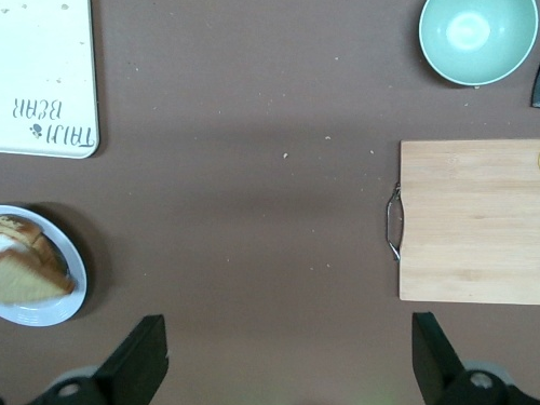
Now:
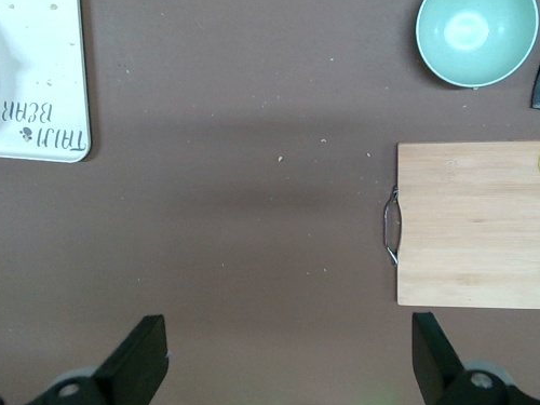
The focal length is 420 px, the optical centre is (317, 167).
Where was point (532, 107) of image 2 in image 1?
[533, 106]
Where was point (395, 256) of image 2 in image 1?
[398, 252]
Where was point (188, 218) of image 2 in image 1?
[194, 214]
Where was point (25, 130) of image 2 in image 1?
[35, 126]
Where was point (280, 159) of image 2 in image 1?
[285, 156]
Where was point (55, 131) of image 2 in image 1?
[64, 127]
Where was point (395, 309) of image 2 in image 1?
[397, 304]
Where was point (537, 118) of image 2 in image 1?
[537, 116]
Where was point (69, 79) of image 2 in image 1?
[79, 77]
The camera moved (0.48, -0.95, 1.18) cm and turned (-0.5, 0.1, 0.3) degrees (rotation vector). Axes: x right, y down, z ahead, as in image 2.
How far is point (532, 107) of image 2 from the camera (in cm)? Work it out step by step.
Match in image 1: (533, 106)
Lens distortion: small
Without the rotation = (533, 106) rotated by (0.5, -0.1, -0.3) degrees = (532, 101)
Shift in y = 101 - 107 = -6 px, too small to triangulate
Depth ≈ 52.9 cm
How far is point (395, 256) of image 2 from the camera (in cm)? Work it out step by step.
Match in image 1: (398, 252)
Lens distortion: small
Without the rotation = (398, 252) rotated by (0.5, -0.1, -0.3) degrees = (398, 248)
Shift in y = 248 - 256 = -8 px, too small to triangulate
Depth ≈ 59.2 cm
